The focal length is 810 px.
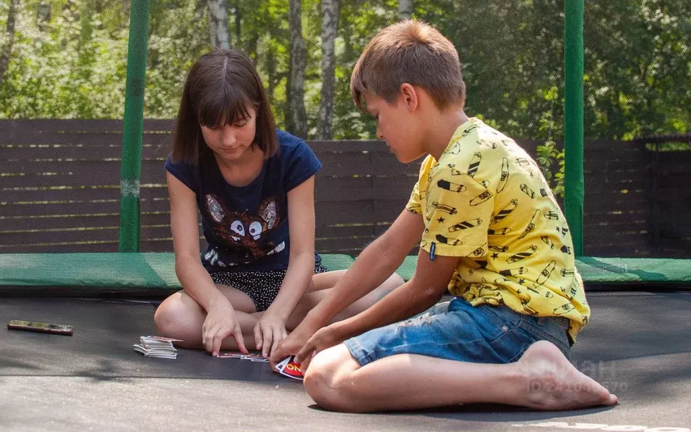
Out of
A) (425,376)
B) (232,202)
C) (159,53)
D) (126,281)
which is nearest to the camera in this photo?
(425,376)

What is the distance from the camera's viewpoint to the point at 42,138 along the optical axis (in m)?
3.38

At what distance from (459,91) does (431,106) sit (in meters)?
0.07

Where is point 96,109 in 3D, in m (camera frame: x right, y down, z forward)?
(-1.06, -0.45, 3.43)

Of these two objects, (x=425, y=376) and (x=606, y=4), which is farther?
(x=606, y=4)

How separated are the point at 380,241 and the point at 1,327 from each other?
100 centimetres

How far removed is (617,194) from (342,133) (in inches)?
49.1

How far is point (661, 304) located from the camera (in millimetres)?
2576

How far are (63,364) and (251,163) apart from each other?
26.9 inches

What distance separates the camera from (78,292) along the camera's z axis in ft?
8.43

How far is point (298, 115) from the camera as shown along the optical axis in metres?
3.45

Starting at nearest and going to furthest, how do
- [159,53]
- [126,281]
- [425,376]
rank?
[425,376]
[126,281]
[159,53]

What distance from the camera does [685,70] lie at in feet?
11.5

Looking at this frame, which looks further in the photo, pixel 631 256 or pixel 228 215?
pixel 631 256

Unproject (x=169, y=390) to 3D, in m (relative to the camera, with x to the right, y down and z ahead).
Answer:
(-0.32, 0.31, 1.45)

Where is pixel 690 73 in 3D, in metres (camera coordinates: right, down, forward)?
(1.51, -0.62, 3.53)

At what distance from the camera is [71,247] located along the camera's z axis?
10.9 feet

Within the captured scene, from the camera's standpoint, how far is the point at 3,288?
2.52 metres

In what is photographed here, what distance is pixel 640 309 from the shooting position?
98.7 inches

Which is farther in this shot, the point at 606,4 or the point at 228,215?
the point at 606,4

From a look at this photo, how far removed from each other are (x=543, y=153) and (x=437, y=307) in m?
2.08

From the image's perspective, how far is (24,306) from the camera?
2363 millimetres

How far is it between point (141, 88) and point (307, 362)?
196 cm
